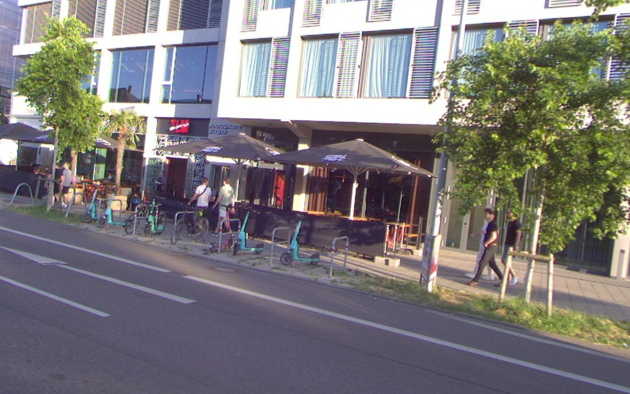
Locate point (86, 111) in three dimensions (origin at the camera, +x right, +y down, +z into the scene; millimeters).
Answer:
(-8154, -2966, 16349)

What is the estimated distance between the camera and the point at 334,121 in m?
18.4

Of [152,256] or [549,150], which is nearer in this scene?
[549,150]

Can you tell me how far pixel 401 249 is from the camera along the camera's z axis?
54.2 ft

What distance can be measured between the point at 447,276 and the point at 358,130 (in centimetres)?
883

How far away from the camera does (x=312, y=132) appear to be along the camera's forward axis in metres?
21.1

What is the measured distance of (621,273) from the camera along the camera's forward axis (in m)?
15.9

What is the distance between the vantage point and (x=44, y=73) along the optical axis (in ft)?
48.6

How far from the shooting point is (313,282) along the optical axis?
10.2m

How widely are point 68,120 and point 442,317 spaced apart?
45.2ft

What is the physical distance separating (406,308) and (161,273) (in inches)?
177

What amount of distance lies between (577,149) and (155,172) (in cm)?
2258

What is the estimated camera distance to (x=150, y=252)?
1125 centimetres

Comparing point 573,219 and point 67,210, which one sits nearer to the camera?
point 573,219

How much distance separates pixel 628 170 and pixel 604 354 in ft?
9.31

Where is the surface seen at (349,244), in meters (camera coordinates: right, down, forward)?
(0.78, 1.06, 11.28)

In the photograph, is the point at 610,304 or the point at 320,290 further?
the point at 610,304

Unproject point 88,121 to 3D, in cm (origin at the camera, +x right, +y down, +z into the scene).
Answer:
(-829, -268, 1678)

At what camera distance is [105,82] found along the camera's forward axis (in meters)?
26.7

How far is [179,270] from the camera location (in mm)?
9061

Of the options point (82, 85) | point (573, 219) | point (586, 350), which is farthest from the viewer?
point (82, 85)

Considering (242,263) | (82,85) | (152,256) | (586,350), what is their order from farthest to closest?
(82,85) → (242,263) → (152,256) → (586,350)

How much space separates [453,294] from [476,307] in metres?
1.08
